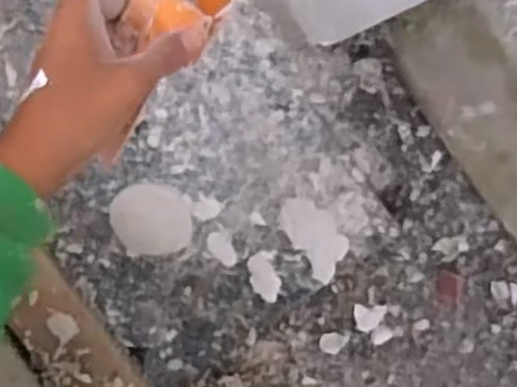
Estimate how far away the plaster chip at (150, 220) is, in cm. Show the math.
Opposite edges: (109, 219), (192, 219)
Physical size ~ 7.9 cm
Size in the image = 192 - 109 = 83 px
Focal length ~ 770 px
Depth = focal length * physical size / size in the image = 770 * 7.9 / 83 = 73.3 cm
